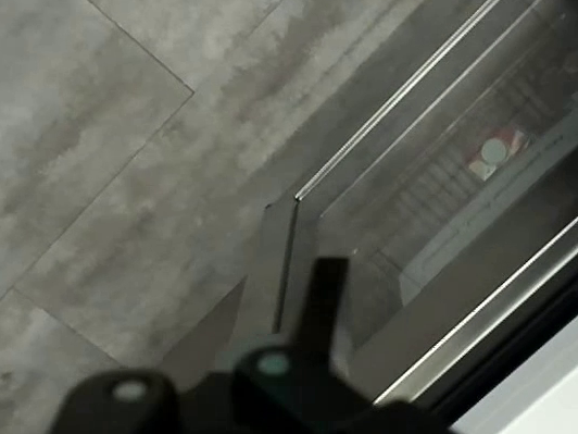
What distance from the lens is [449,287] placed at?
0.53 metres

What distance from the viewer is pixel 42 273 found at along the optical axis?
1.46 meters

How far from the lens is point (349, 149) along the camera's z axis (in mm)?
1174

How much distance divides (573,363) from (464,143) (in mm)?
552

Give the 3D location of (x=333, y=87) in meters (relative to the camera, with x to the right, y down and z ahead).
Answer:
(0.073, -0.208, 1.284)

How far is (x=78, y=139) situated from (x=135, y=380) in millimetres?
1292

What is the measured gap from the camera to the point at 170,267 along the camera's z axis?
1436 mm

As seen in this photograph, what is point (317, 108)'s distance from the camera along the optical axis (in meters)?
1.30

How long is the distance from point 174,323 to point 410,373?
1.03m

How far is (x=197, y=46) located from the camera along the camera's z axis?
1.28 m

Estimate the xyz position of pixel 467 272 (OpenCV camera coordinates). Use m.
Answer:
(0.119, 0.037, 0.520)

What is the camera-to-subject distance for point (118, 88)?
1316 mm

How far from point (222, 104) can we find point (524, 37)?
504mm

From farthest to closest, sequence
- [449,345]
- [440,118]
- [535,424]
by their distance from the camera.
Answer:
[440,118] → [449,345] → [535,424]

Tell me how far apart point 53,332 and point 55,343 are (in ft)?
0.07

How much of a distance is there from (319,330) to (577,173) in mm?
404

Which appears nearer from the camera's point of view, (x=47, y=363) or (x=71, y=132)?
(x=71, y=132)

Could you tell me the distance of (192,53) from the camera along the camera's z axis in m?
1.28

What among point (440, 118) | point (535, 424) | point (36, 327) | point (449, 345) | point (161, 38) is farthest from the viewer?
point (36, 327)

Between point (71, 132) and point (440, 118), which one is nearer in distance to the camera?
point (440, 118)

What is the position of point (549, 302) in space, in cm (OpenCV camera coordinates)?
(15.6, 5.2, 46.4)

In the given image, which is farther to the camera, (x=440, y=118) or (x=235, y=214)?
(x=235, y=214)

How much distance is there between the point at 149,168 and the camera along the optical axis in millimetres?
1366
